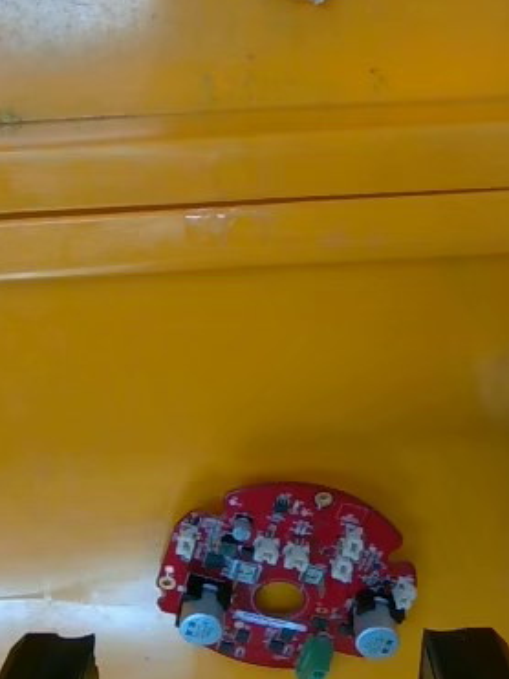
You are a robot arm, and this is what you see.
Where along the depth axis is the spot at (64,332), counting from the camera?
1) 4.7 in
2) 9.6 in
2)
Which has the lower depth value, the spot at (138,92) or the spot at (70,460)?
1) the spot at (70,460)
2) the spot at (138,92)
2)
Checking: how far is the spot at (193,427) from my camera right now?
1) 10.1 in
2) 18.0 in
1)
